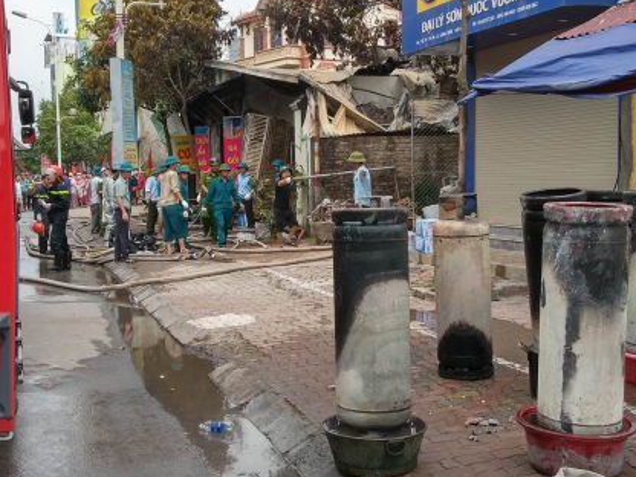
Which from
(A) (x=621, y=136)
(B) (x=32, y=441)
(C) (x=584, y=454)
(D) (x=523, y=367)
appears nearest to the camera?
(C) (x=584, y=454)

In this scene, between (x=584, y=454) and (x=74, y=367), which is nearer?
(x=584, y=454)

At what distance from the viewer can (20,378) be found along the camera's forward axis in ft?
21.7

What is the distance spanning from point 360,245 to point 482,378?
97.4 inches

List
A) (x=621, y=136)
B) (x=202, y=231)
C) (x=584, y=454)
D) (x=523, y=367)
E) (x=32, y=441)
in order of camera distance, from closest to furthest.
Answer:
1. (x=584, y=454)
2. (x=32, y=441)
3. (x=523, y=367)
4. (x=621, y=136)
5. (x=202, y=231)

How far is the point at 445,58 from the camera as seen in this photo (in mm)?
18079

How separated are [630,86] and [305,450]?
16.0ft

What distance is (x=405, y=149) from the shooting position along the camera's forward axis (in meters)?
17.9

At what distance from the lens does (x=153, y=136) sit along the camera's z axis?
33826mm

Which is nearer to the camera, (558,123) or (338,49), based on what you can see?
(558,123)

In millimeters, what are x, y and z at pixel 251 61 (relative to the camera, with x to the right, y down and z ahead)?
(-3437, -9095, 42318)

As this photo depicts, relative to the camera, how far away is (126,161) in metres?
19.4

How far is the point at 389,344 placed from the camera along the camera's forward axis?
176 inches

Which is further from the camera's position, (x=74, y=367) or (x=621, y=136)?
(x=621, y=136)

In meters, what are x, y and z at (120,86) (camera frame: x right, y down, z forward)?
(-4.65, -3.57, 19.21)

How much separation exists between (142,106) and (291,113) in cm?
853

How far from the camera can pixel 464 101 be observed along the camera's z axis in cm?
972

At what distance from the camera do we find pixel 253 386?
6.75 m

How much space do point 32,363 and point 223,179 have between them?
8.84 metres

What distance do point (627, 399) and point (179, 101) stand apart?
20618 mm

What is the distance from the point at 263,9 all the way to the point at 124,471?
18.3m

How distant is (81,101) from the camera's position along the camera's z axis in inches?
1463

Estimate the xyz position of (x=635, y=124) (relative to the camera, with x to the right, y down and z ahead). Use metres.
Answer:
(3.75, -1.35, 9.88)
